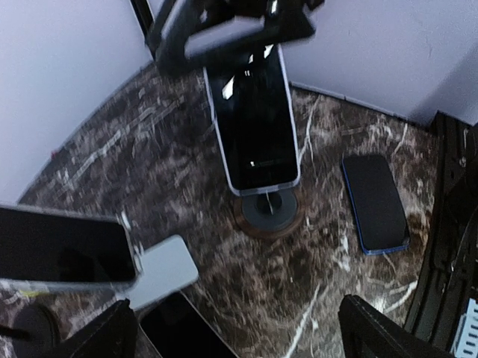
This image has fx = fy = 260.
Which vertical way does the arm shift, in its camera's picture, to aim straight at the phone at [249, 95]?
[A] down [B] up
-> [B] up
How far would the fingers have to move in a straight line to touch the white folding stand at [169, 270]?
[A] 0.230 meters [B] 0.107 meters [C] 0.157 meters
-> [A] 0.230 meters
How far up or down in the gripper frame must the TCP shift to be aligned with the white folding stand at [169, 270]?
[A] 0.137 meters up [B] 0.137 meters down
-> [B] 0.137 meters down
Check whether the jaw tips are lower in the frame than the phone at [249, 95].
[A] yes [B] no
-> [A] yes
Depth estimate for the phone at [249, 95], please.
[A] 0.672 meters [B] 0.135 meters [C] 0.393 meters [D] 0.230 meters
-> [D] 0.230 meters
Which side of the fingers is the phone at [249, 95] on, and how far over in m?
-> 0.012 meters right
